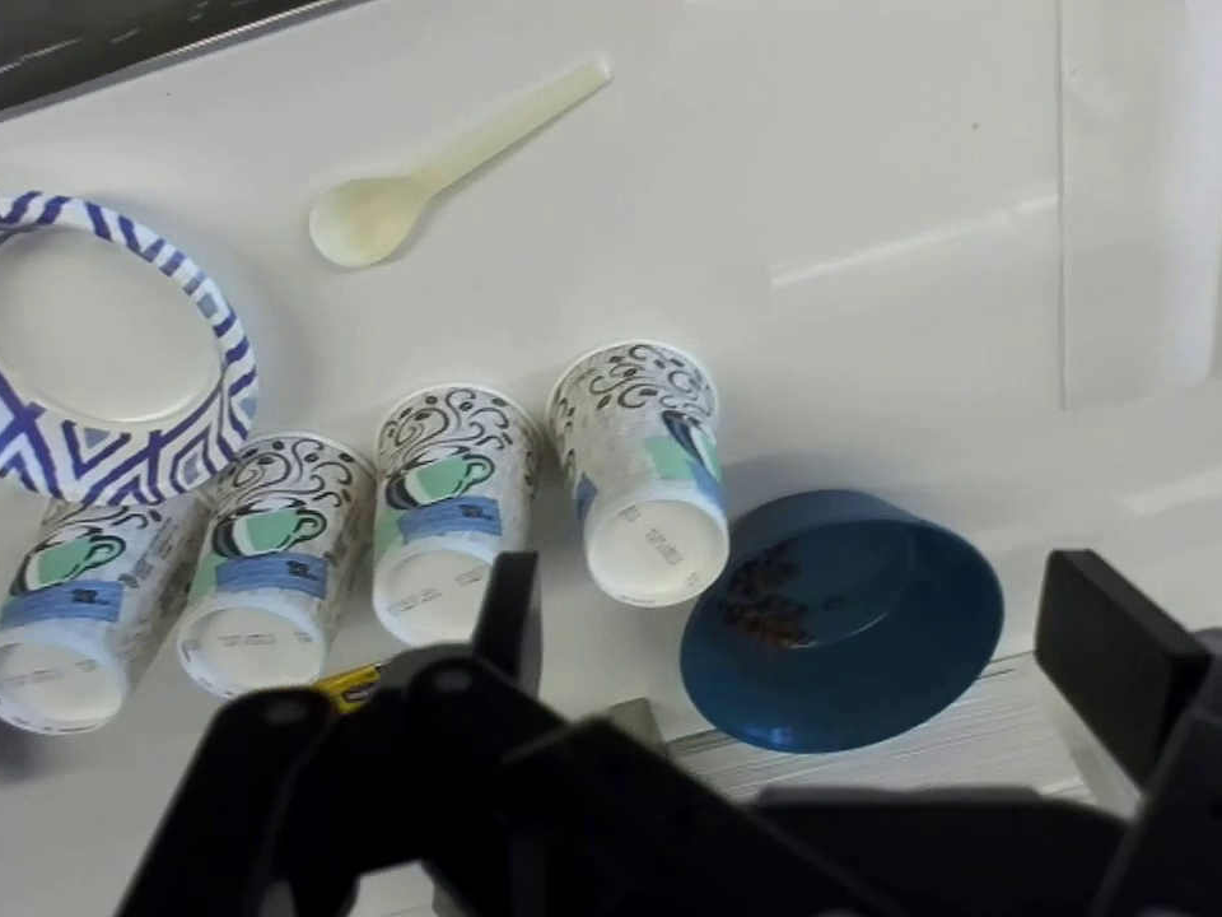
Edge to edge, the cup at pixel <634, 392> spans 0.067 meters.
